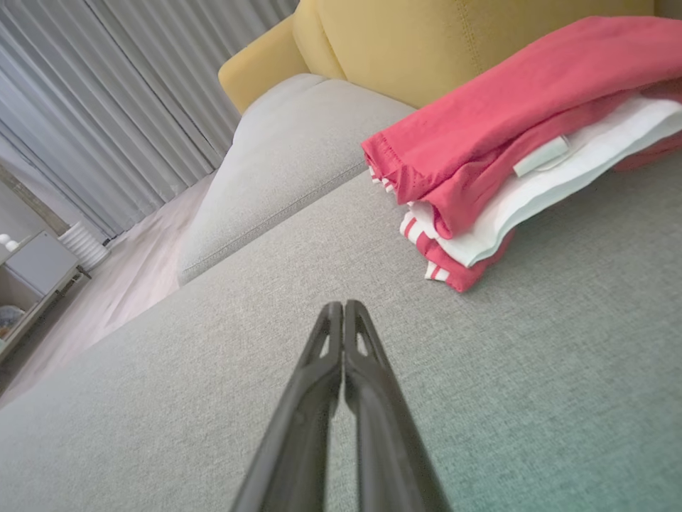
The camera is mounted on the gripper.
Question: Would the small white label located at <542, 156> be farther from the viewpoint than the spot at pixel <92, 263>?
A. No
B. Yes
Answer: A.

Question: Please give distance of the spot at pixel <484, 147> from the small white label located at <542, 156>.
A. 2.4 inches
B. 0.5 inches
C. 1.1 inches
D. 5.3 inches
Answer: C.

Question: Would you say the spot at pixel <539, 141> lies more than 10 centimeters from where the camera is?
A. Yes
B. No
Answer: A.

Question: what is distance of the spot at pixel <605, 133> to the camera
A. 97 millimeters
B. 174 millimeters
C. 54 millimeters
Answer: B.

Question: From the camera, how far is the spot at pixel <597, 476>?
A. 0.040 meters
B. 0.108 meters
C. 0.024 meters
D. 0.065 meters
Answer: B.

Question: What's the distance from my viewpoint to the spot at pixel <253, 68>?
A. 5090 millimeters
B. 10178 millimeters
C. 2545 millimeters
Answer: C.

